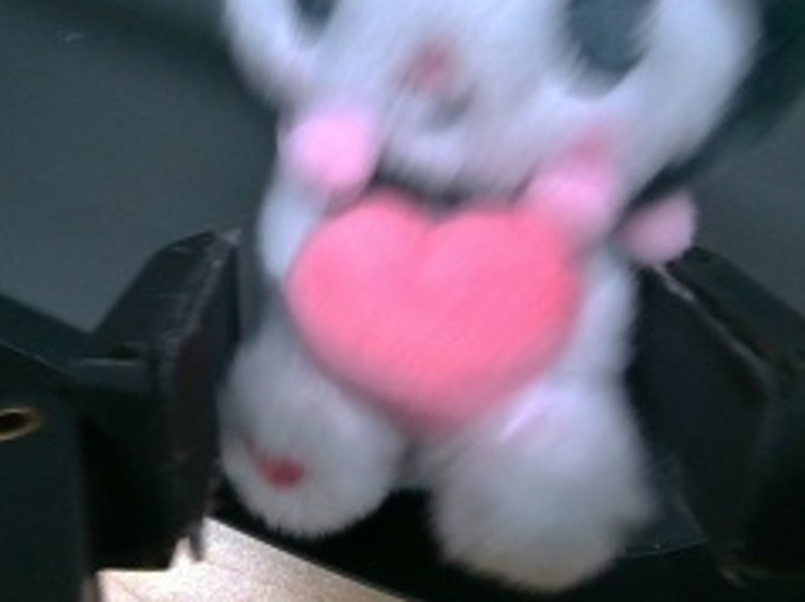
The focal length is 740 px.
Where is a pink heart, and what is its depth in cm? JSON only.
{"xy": [431, 302], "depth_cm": 7.7}
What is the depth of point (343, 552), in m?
0.114
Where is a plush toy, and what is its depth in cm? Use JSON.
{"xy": [529, 21], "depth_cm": 7.4}
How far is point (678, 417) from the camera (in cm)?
8.7
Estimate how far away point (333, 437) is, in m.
0.084
